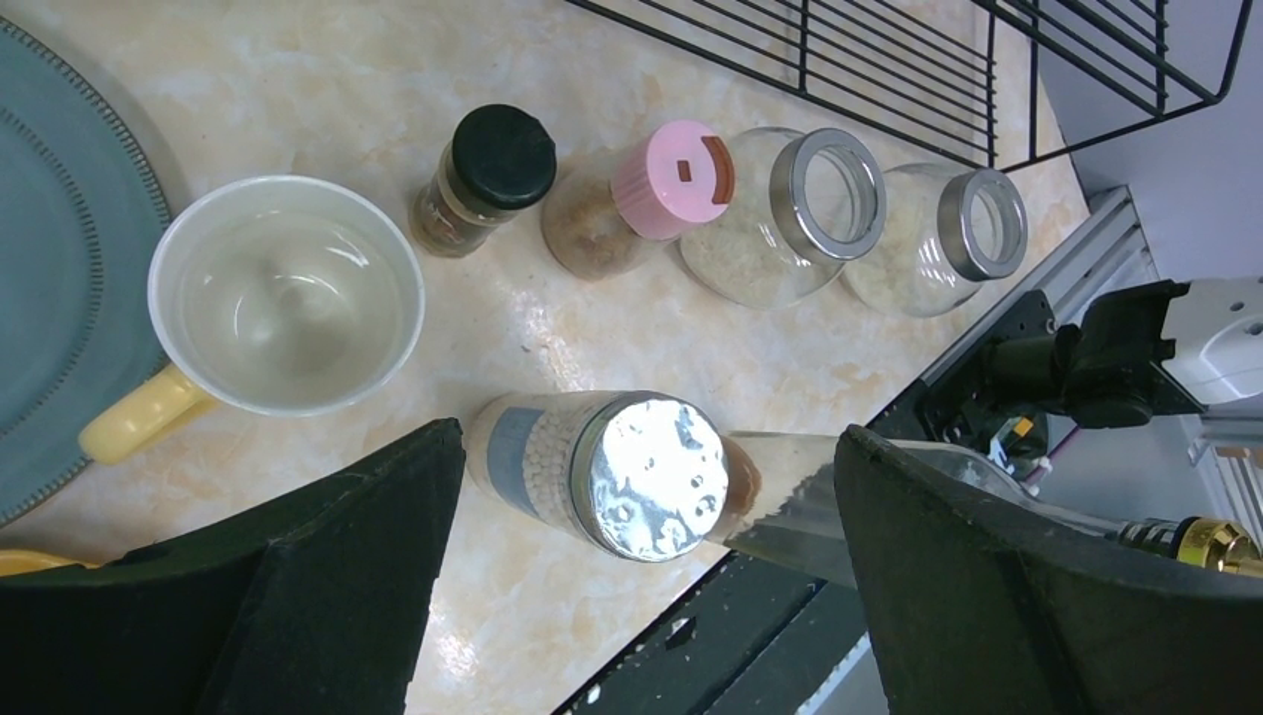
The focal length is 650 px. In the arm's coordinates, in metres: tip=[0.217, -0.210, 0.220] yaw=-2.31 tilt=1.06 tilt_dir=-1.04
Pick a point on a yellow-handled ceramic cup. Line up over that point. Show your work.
Yellow-handled ceramic cup: at (283, 298)
Going straight down, the gripper lands at: (453, 436)
Gap right in the picture ~ -0.081 m
Gap up in the picture ~ 0.064 m
Picture right, in the arm's axes = (cos(yaw), sin(yaw)) = (cos(-2.31), sin(-2.31)) = (-0.674, -0.739)
Picture up, in the arm's axes = (-sin(yaw), cos(yaw)) = (0.739, -0.674)
Move = gap right * picture right + gap up * picture up = -0.081 * (-0.674, -0.739) + 0.064 * (0.739, -0.674) = (0.102, 0.017) m
Target = tip + move = (0.217, -0.210) + (0.102, 0.017) = (0.319, -0.193) m
Length of the move = sqrt(0.102**2 + 0.017**2) = 0.103 m
Lined up before the move (within 0.02 m)? 0.103 >= 0.02, so no
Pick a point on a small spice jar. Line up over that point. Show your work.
Small spice jar: at (656, 186)
Going straight down, the gripper lands at: (453, 436)
Gap right in the picture ~ 0.058 m
Gap up in the picture ~ 0.106 m
Picture right, in the arm's axes = (cos(yaw), sin(yaw)) = (cos(-2.31), sin(-2.31)) = (-0.674, -0.739)
Picture up, in the arm's axes = (-sin(yaw), cos(yaw)) = (0.739, -0.674)
Move = gap right * picture right + gap up * picture up = 0.058 * (-0.674, -0.739) + 0.106 * (0.739, -0.674) = (0.039, -0.114) m
Target = tip + move = (0.217, -0.210) + (0.039, -0.114) = (0.256, -0.324) m
Length of the move = sqrt(0.039**2 + (-0.114)**2) = 0.120 m
Lined up before the move (within 0.02 m)? 0.120 >= 0.02, so no
